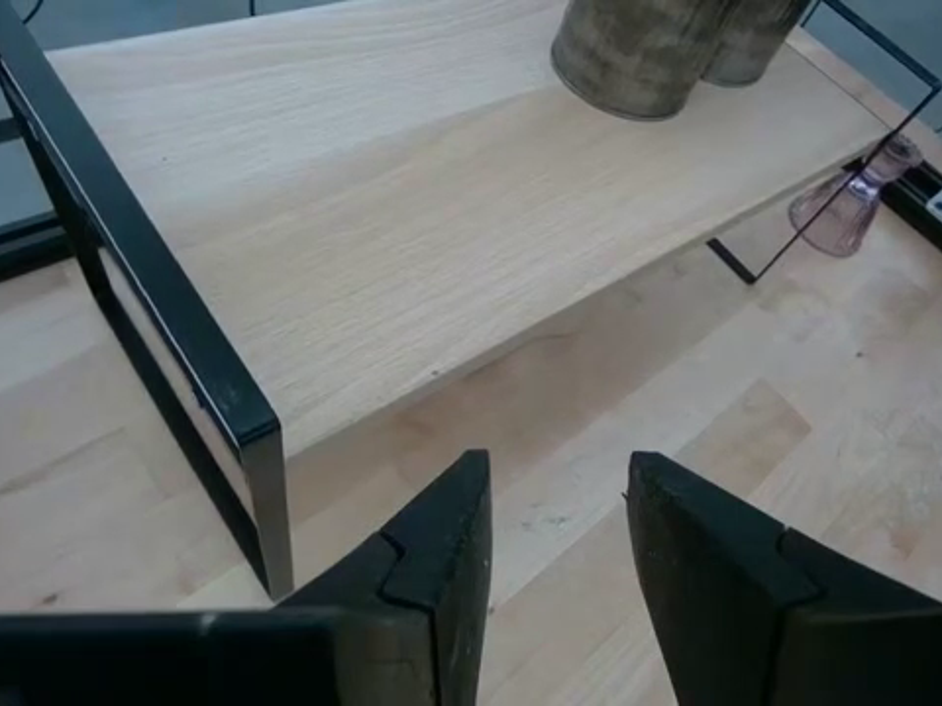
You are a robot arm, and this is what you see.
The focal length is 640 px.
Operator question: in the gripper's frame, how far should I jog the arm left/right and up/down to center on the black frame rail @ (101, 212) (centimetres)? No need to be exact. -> It's 12 cm left and 3 cm up in the gripper's frame.
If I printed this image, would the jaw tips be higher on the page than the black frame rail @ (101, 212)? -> No.
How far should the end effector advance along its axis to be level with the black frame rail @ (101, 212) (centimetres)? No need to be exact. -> Around 8 cm forward.
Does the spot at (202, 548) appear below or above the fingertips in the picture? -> In the picture, the spot at (202, 548) is below the fingertips.
